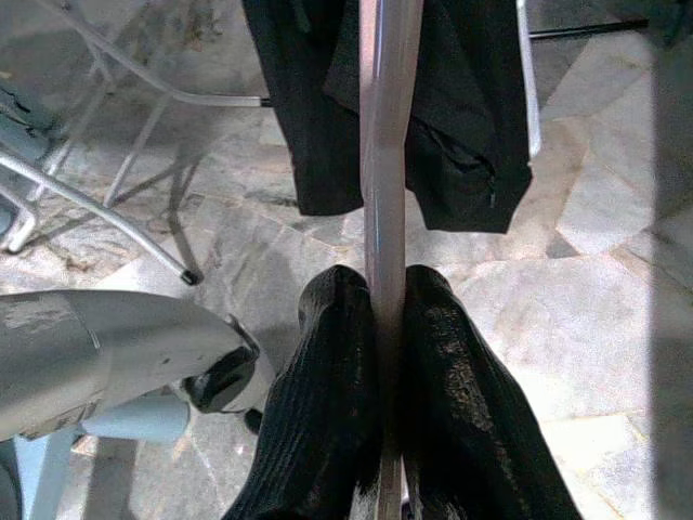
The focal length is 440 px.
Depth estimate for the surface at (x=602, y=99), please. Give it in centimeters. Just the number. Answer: 80.3
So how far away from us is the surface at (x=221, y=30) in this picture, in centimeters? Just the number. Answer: 118.4
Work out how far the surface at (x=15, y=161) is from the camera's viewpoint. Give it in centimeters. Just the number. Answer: 76.6
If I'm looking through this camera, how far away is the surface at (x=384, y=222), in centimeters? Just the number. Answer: 7.8
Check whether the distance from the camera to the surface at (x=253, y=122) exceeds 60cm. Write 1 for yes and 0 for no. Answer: 1
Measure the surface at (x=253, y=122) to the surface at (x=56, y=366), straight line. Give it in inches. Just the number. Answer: 33.5
